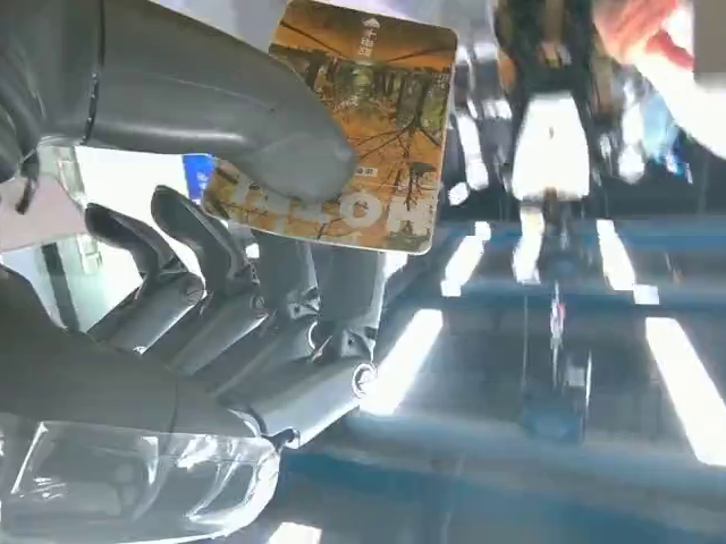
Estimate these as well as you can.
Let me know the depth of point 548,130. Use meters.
2.031 meters from the camera.
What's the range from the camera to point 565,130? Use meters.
Its depth is about 2.014 meters.
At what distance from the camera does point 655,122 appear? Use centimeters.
About 209.4 centimeters from the camera.
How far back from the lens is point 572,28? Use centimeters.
Maybe 193.6 centimeters.
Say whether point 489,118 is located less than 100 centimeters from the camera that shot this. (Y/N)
N
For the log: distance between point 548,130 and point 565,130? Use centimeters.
I'd say 6.3 centimeters.
